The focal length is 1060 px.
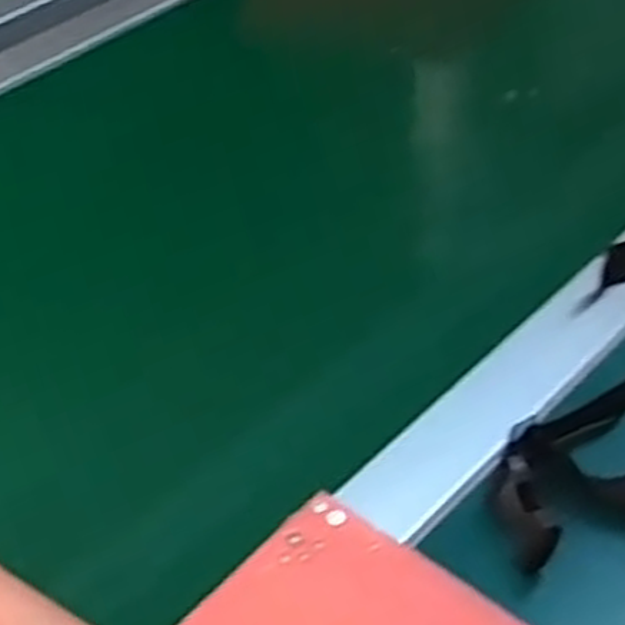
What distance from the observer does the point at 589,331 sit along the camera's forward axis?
1.920 ft

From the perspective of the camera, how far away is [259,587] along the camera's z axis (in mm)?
433

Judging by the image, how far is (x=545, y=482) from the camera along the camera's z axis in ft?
1.48

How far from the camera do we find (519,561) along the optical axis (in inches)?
17.61

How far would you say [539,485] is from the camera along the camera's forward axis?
1.470ft

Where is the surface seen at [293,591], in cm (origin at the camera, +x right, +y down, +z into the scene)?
(-0.8, 11.2, 42.9)

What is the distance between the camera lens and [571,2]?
1398mm

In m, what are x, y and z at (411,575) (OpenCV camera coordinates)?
(0.038, 0.104, 0.423)

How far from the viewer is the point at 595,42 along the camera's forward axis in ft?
4.43

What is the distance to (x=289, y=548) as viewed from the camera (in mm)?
441

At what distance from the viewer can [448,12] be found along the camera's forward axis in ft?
3.27
